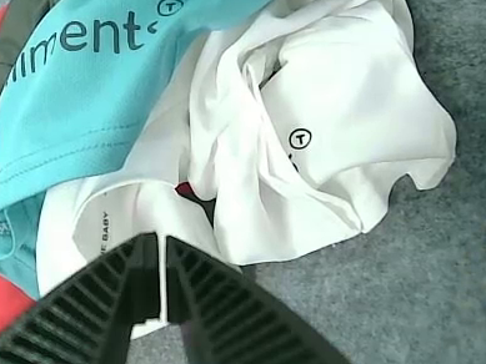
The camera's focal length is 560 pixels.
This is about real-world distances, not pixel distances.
how far apart point x=337, y=79 and point x=446, y=167
Reply in plain English. It's about 6.6 centimetres.
how far apart point x=87, y=39 and point x=84, y=5
Reply in plain English. ~1.7 centimetres
What's the depth of point x=259, y=166 in this frame? Reply in plain English. It's 26.2 centimetres away.
Any idea how far point x=1, y=211 is from point x=206, y=121? Reply in plain English. Roughly 9.7 centimetres in a straight line.
How far off is point x=206, y=121 from whoever took this picture? Reply in plain English. 25.1 centimetres or so.
